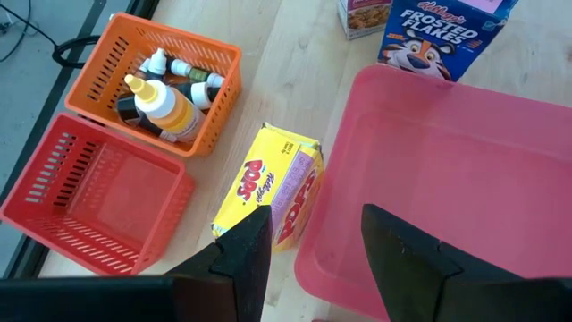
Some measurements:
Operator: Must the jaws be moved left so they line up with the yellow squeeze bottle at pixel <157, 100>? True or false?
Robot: true
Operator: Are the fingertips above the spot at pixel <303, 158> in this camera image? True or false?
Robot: false
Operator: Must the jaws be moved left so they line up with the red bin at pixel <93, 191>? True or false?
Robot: true
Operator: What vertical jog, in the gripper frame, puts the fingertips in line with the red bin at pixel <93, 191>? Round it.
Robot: down by 8 cm
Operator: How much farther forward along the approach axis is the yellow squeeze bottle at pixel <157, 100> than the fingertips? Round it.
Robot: approx. 13 cm
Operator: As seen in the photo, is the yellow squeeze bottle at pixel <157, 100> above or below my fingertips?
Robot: above
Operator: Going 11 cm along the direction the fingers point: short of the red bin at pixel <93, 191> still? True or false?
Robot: true
